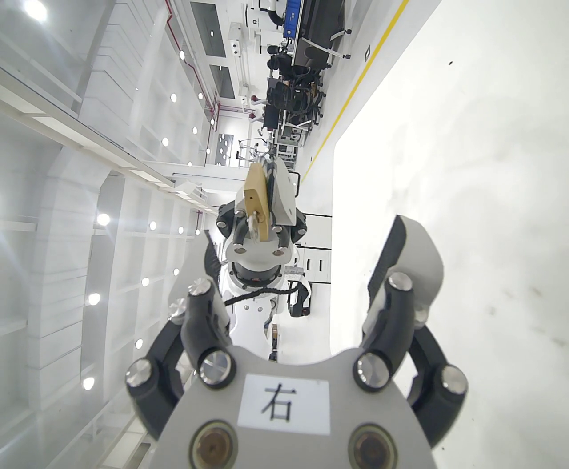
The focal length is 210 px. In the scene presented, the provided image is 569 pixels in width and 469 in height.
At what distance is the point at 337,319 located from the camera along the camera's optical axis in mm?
522

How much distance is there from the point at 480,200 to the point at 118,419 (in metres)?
5.84

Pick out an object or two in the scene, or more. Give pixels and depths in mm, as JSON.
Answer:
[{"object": "silvery key", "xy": [253, 228], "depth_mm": 163}, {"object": "white label", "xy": [285, 403], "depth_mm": 50}]

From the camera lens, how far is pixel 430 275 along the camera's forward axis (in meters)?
0.08

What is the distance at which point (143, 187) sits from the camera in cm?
413.9

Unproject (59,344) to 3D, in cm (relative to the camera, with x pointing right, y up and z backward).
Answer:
(-312.1, -171.4, -269.4)

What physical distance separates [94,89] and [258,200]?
417.1cm

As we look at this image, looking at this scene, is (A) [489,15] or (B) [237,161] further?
(B) [237,161]

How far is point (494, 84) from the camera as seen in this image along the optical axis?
0.16m

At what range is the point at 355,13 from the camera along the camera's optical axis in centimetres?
209.3

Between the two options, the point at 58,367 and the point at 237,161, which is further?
the point at 237,161

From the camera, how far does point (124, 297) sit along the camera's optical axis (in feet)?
12.56

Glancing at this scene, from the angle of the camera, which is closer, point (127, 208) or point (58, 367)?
point (58, 367)

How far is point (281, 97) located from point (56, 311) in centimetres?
459.8

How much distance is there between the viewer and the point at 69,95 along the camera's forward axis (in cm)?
256.2

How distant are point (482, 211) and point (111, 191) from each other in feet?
14.96

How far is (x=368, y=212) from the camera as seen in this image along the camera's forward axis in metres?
0.39

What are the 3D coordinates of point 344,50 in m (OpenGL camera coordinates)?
(0.725, 2.019, -2.428)
